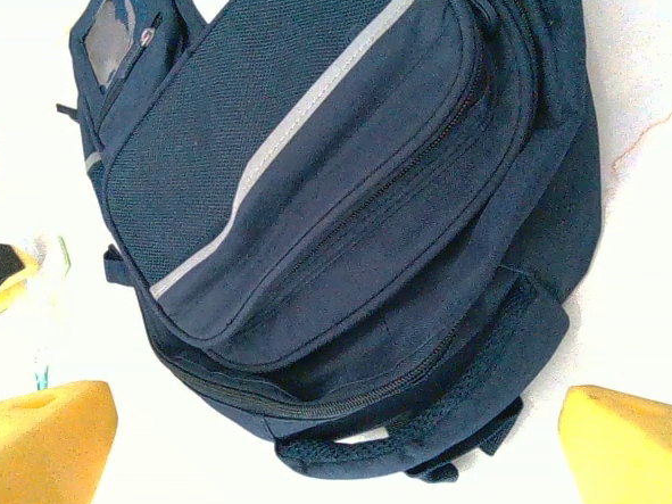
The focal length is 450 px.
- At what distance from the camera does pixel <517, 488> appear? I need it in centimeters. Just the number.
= 21.4
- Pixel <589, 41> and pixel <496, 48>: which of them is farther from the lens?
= pixel <589, 41>
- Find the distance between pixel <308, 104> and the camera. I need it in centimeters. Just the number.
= 19.9
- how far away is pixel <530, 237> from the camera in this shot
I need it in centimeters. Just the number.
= 18.2
